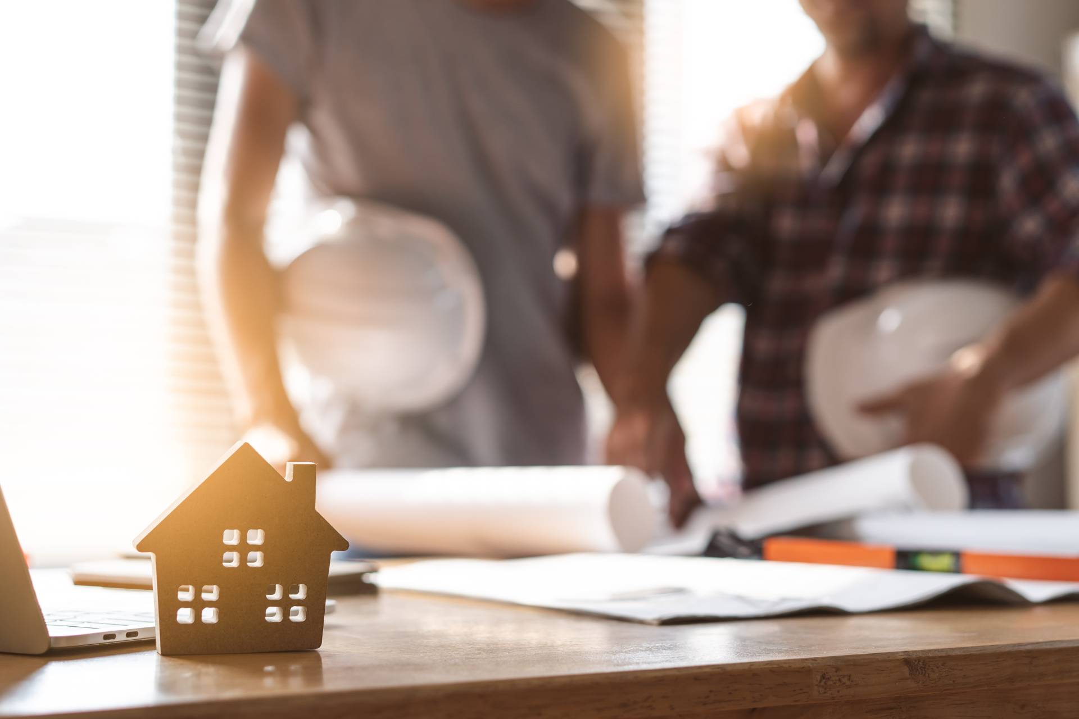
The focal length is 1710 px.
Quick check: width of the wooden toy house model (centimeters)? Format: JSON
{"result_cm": 10.5}
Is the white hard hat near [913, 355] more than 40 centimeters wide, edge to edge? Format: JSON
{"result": false}
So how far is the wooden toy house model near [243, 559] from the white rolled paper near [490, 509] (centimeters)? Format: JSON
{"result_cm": 56.9}
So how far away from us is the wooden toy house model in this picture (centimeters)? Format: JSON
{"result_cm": 85.6}
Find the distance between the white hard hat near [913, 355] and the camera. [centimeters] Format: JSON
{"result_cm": 174.4}
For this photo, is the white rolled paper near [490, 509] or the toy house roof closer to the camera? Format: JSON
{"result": "toy house roof"}
